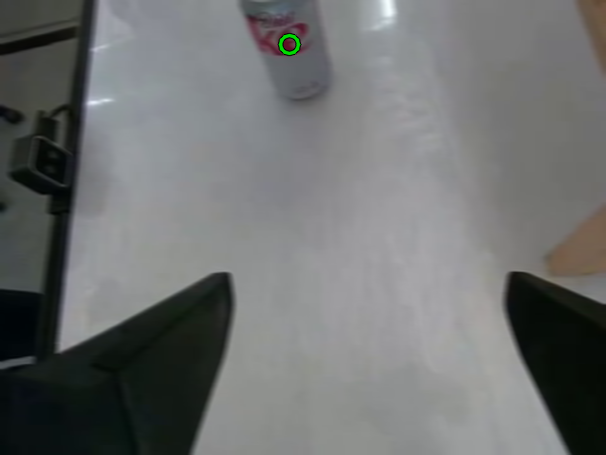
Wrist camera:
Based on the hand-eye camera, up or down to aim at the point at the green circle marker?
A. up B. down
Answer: A
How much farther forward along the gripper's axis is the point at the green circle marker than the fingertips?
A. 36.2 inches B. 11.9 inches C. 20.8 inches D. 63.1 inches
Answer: B
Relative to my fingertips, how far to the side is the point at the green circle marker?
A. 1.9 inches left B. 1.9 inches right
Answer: A
